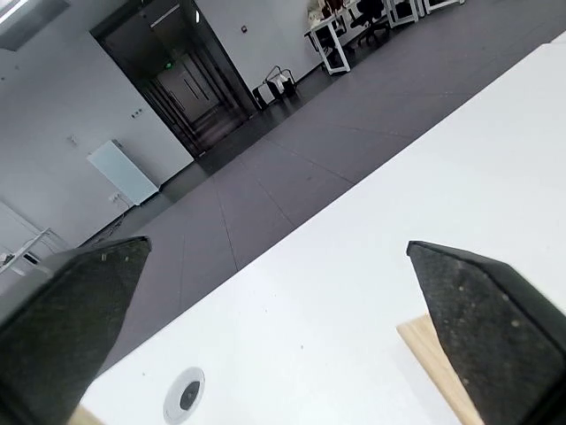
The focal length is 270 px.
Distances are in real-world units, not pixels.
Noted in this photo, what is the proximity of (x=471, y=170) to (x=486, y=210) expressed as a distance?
7.3 cm

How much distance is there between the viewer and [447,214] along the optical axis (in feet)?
0.933

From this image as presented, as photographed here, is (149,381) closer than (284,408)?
No

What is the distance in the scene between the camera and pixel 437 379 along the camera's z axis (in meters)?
0.174

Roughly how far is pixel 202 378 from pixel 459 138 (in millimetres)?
447

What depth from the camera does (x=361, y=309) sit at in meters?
0.257

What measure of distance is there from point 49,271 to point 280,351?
24.6 centimetres

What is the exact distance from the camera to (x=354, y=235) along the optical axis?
1.111 ft

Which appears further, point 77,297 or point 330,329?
point 330,329

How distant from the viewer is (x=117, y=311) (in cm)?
8.0

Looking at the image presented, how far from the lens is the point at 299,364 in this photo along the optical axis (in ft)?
0.817

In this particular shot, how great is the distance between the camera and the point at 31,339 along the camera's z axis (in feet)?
0.160

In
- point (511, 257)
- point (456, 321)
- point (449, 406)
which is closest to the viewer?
point (456, 321)

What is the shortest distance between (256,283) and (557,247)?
30.3 centimetres

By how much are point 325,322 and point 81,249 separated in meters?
0.235

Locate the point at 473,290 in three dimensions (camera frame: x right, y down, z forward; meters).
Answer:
(0.046, 0.015, 0.064)

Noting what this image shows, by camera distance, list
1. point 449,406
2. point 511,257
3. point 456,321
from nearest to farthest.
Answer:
point 456,321, point 449,406, point 511,257

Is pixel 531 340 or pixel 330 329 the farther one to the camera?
pixel 330 329

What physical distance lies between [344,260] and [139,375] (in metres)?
0.313

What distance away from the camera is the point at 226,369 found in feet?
0.952

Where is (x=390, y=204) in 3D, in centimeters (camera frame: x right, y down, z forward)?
(13.9, -3.0, 34.3)

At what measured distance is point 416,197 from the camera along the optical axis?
329mm

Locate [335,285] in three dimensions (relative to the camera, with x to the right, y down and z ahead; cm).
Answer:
(6.0, 6.3, 29.5)
